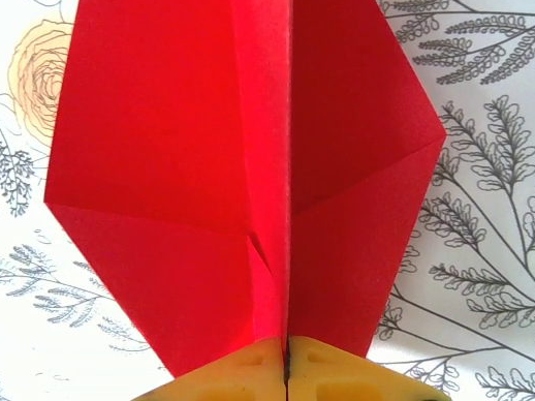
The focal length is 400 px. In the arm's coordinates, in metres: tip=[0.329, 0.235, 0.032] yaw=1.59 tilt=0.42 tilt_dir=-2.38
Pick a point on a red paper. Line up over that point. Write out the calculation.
Red paper: pixel (247, 114)
Spot straight below the gripper: (305, 321)
Offset right in the picture ≈ -0.011 m
Offset up in the picture ≈ 0.056 m
Picture right, in the arm's axes = (cos(yaw), sin(yaw)) = (cos(1.59), sin(1.59)) = (-0.019, 1.000)
Picture up, in the arm's axes = (-sin(yaw), cos(yaw)) = (-1.000, -0.019)
Move = offset right × picture right + offset up × picture up = -0.011 × (-0.019, 1.000) + 0.056 × (-1.000, -0.019) = (-0.056, -0.012) m
Goal = tip + move = (0.329, 0.235) + (-0.056, -0.012) = (0.273, 0.223) m
Length of the move = √((-0.056)² + (-0.012)²) = 0.057 m
Lined up before moving (within 0.02 m)? 0.057 ≥ 0.02, so no
